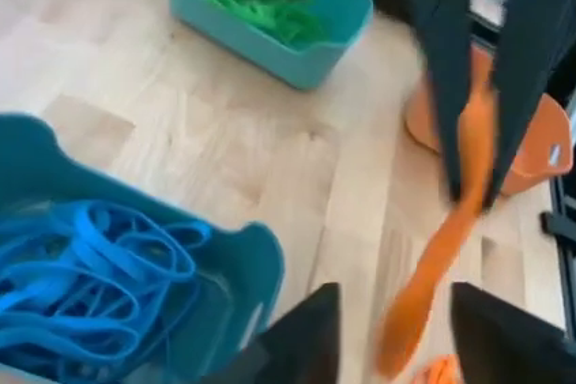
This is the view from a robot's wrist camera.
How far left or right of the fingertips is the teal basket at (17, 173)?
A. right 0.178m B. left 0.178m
B
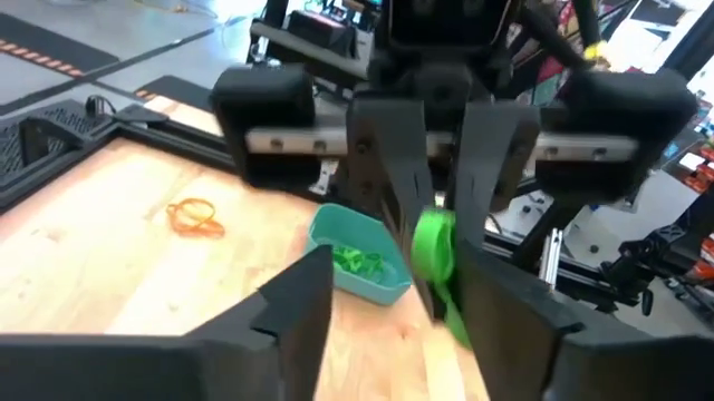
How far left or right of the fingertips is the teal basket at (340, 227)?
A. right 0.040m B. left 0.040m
B
